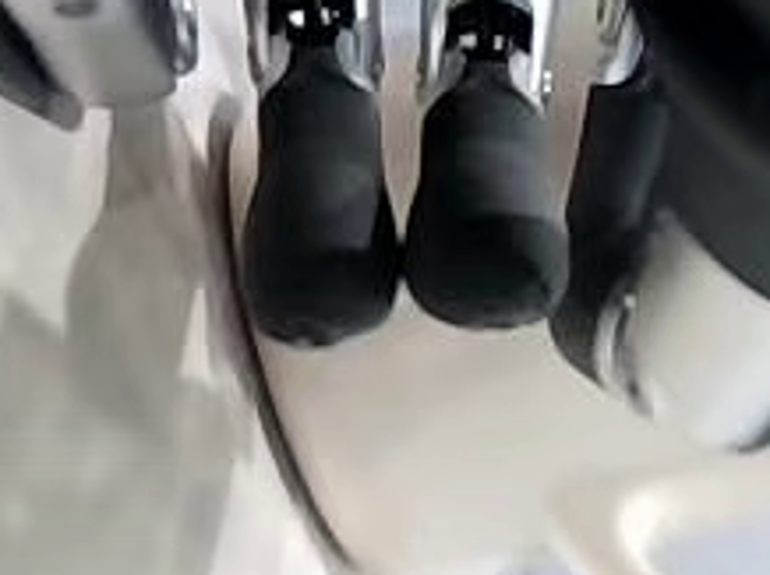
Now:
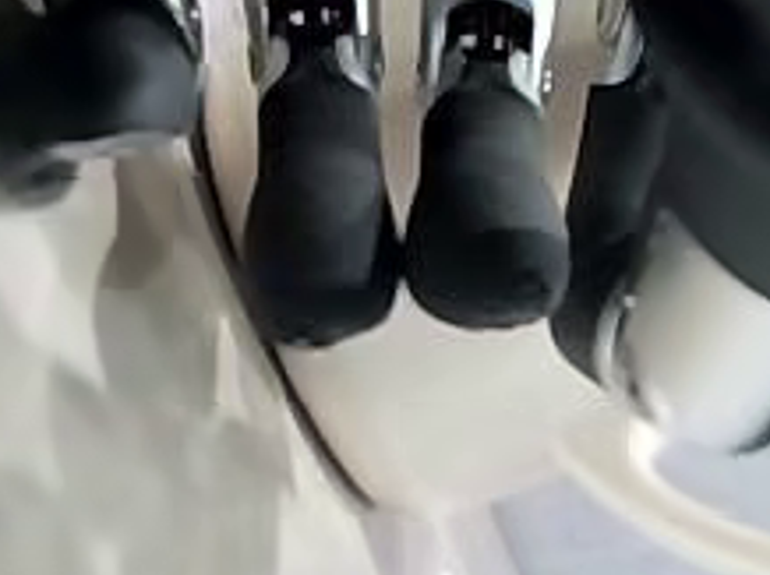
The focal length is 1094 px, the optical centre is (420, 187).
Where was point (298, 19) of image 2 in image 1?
on the gripper
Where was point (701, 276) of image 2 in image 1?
on the gripper
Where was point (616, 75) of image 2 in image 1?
on the gripper
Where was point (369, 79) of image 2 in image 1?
on the gripper
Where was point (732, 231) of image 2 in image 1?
on the gripper
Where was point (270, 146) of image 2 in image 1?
on the gripper
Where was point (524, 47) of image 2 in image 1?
on the gripper
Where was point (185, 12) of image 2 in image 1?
on the gripper
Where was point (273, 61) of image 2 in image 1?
on the gripper
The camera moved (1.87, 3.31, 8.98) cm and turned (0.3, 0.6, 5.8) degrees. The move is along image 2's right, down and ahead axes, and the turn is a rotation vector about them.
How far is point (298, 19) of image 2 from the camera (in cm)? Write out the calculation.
Match in image 1: it moves with the camera, so can't triangulate
Depth by eye: about 13.7 cm
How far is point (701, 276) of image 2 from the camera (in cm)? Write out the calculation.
Match in image 1: it moves with the camera, so can't triangulate
Depth by eye: about 10.0 cm
